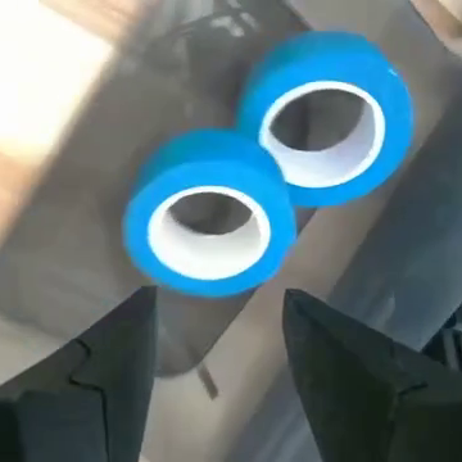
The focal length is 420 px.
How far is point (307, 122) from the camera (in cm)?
18.9
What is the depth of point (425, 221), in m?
0.23
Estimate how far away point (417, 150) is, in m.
0.21
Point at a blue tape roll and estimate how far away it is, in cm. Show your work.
Pixel: (209, 265)
Opposite edges: (137, 185), (291, 244)
Size in the image = √((291 - 137)² + (244 - 185)²) = 165 px
Physical size ≈ 5.8 cm
Depth = focal length · physical size / size in the image = 420 · 5.8 / 165 = 14.8 cm
